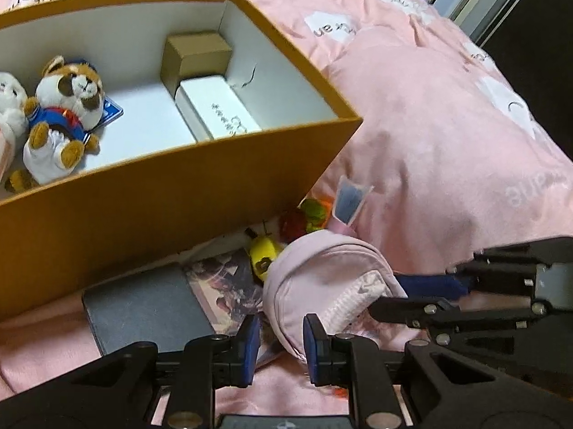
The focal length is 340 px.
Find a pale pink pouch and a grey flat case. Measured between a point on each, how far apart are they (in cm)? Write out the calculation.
Pale pink pouch: pixel (321, 269), depth ≈ 20.3 cm
Grey flat case: pixel (144, 310), depth ≈ 20.2 cm
Gap across the image ≈ 11.5 cm
Depth gap = 20.3 - 20.2 = 0.1 cm
Total distance = √(gap across the image² + depth gap²) = √(11.5² + 0.1²) = 11.5 cm
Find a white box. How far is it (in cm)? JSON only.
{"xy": [219, 113], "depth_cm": 29.8}
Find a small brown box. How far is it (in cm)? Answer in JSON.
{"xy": [196, 55], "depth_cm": 28.8}
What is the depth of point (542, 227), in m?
0.213
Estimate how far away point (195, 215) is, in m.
0.221
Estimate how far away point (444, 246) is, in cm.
25.1
